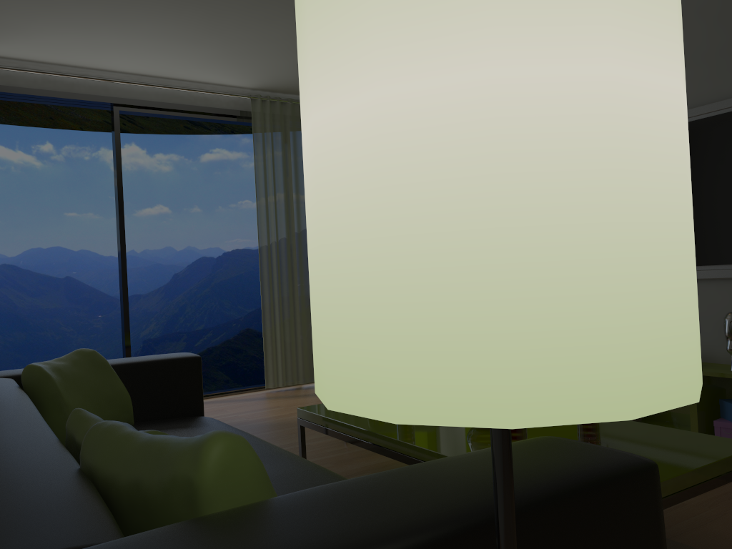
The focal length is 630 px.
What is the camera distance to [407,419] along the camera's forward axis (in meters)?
0.37

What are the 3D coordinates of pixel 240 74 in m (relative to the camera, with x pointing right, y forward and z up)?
(-1.01, 5.11, 1.61)

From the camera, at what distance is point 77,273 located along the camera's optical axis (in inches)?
415

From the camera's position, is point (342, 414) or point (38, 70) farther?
point (38, 70)

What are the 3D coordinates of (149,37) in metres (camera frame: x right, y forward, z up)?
(-1.46, 4.27, 1.59)

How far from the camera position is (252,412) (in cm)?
465

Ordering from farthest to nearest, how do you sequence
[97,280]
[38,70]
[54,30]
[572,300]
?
[97,280], [38,70], [54,30], [572,300]

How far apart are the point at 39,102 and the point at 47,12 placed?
1.27m

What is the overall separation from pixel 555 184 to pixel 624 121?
57mm

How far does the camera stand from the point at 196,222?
11.3 meters

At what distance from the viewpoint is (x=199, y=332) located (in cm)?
1130

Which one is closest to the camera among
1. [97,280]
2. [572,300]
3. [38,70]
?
[572,300]

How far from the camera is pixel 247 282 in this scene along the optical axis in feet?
37.6

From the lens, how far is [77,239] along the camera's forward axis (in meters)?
10.6

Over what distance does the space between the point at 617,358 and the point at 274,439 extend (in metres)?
3.65

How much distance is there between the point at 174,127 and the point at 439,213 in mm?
11712

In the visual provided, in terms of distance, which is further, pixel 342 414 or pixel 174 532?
pixel 342 414

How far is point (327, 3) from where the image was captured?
1.36 ft

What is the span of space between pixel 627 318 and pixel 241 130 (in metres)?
11.7

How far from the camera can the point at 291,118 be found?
18.7 feet

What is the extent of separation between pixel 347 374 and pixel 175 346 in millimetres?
11341

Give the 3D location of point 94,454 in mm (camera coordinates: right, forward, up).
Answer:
(-482, 1124, -320)

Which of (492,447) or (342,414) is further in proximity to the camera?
(342,414)
